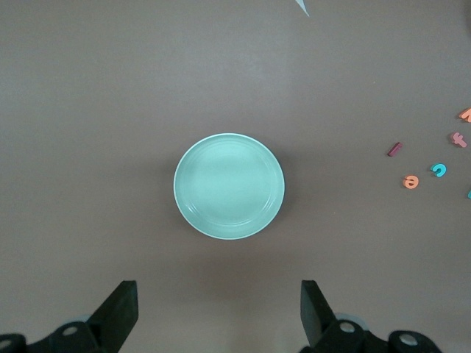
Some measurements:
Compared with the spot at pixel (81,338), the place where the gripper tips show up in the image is higher.
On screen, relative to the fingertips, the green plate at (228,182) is higher.
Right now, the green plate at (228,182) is 14 in from the gripper tips.
